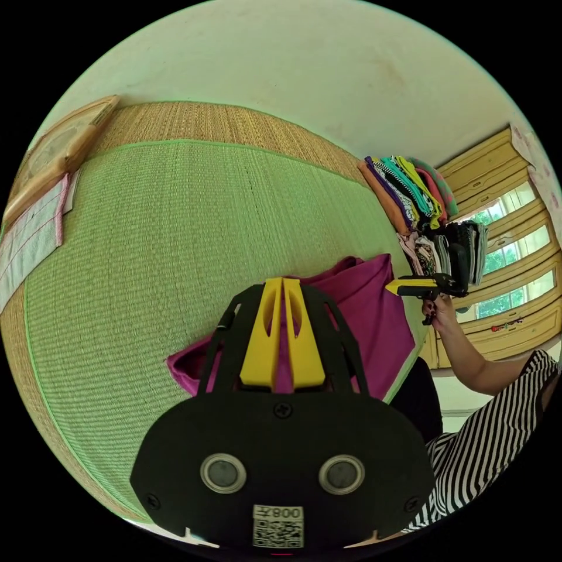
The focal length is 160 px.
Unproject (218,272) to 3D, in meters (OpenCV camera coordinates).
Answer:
(-0.124, -0.023, 0.302)

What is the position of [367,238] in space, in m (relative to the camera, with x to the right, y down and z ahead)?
(0.370, -0.198, 0.638)

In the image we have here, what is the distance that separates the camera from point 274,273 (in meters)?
0.364

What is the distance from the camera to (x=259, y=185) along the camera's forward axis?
0.408 m

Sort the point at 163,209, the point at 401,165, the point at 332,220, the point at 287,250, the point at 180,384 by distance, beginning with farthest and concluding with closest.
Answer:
the point at 401,165 > the point at 332,220 > the point at 287,250 > the point at 163,209 > the point at 180,384

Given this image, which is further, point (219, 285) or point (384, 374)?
point (384, 374)

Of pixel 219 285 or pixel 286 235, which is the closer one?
pixel 219 285

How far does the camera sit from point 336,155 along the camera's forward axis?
774 millimetres

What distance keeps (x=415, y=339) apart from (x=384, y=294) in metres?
0.400

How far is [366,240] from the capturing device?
0.625m

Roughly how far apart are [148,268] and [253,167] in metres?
0.399

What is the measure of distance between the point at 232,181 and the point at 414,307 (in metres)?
1.041

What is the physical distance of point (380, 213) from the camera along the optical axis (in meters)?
0.835

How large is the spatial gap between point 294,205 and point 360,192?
1.831 feet

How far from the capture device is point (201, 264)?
0.949 ft

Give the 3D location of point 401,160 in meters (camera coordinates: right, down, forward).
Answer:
(0.766, -0.799, 0.700)

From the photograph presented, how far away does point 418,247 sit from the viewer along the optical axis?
0.850 metres

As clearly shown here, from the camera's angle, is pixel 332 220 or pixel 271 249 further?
pixel 332 220

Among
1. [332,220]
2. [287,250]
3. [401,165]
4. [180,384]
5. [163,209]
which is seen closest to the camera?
[180,384]

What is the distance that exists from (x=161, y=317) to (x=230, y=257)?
0.572 feet

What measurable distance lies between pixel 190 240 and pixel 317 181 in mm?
521

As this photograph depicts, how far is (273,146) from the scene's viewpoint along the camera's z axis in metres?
0.500

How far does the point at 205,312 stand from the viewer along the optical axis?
27.3cm
